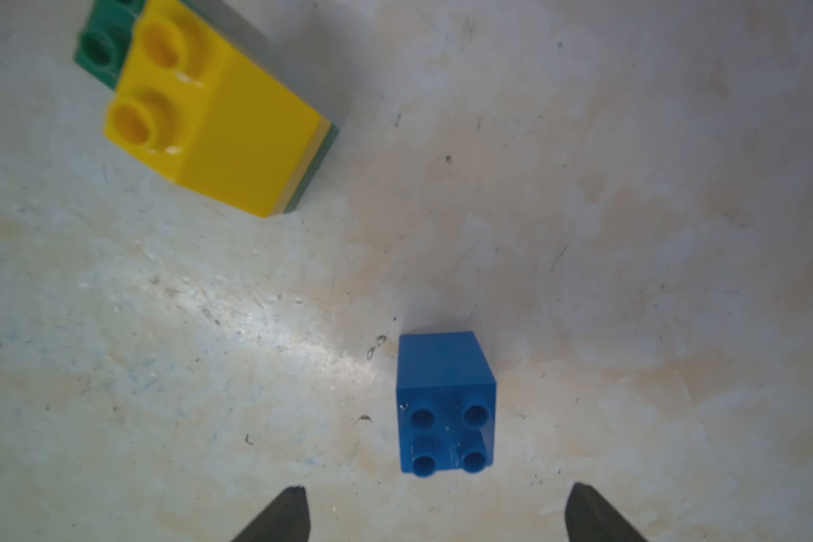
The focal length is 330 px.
If you compare how far the green brick at (103, 43) and the blue brick at (445, 382) are from the gripper's fingertips, which one is farther?
1. the blue brick
2. the green brick
Answer: 2
the spot where the yellow brick at (203, 115) is: what camera-relative move (left/right, up/down, forward/back) gets the green brick at (103, 43) there?
1. left by 4 cm; up by 3 cm; back by 1 cm
2. right by 4 cm; up by 3 cm; back by 1 cm
3. right by 4 cm; down by 3 cm; back by 1 cm
4. left by 4 cm; down by 3 cm; back by 1 cm
Answer: 3
